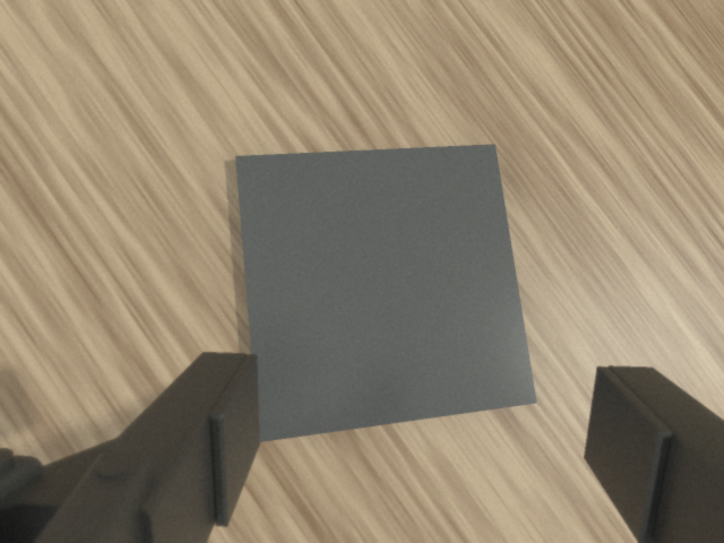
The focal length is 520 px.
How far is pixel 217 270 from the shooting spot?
195mm

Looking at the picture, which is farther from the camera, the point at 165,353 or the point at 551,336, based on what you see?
the point at 551,336

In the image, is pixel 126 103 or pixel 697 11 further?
pixel 697 11

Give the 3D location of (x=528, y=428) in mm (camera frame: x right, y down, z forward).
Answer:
(65, 61, 204)

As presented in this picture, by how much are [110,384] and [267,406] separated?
0.055 metres

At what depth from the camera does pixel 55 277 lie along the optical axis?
0.186 meters

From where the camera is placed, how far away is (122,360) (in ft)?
0.606

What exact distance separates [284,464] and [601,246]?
0.157m

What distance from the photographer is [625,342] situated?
21.7cm

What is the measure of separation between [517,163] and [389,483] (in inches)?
5.51

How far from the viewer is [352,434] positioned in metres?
0.193

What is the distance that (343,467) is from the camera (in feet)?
0.624

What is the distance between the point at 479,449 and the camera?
19.9 cm

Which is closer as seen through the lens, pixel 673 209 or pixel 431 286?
pixel 431 286

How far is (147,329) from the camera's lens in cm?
18.8

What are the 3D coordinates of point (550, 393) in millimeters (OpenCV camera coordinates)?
(75, 48, 208)

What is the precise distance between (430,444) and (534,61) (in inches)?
6.72

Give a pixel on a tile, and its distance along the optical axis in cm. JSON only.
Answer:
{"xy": [380, 287], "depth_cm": 19.8}
